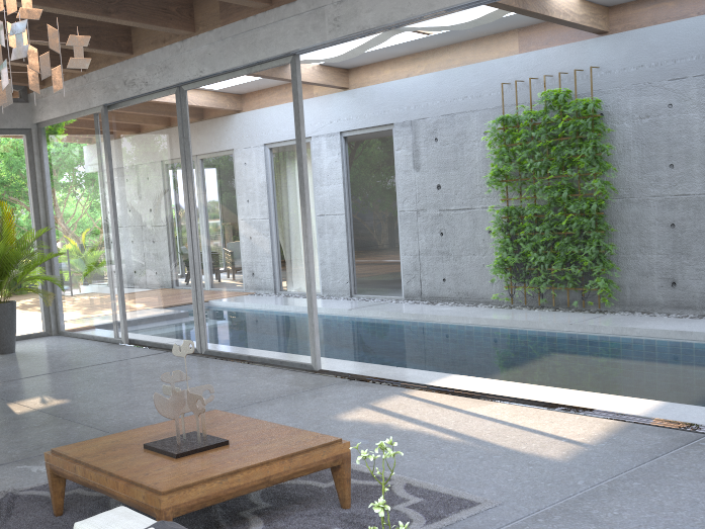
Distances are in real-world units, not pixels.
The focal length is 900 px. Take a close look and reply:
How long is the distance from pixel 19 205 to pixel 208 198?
3.71m

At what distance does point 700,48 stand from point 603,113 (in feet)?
4.01

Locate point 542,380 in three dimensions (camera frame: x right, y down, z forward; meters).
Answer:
(1.51, 0.93, 7.22)

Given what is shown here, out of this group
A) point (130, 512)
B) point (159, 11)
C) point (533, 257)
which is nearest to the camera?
point (130, 512)

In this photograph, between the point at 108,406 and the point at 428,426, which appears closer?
the point at 428,426

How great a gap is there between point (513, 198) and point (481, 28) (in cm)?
210

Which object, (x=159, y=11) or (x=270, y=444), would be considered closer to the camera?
(x=270, y=444)

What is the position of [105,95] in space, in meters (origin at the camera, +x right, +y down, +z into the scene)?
(-2.73, -1.87, 9.85)

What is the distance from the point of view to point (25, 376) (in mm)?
8472

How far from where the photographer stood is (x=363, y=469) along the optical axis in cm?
485

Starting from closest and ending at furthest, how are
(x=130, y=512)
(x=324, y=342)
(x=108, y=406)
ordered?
(x=130, y=512), (x=108, y=406), (x=324, y=342)

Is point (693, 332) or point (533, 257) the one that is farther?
point (533, 257)

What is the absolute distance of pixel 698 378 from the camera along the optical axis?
6.98 meters

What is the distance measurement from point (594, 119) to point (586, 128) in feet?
0.42

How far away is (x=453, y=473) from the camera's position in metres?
4.73

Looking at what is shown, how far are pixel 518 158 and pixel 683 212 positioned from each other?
206cm

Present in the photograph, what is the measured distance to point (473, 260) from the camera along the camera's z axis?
38.7 feet

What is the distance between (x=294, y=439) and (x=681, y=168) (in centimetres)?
681

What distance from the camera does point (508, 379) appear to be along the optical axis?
7.33 meters

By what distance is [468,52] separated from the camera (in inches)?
460

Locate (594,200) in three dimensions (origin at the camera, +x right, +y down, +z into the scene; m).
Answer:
(2.68, -0.70, 10.21)

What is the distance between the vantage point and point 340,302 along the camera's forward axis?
42.6ft

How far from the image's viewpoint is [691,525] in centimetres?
386
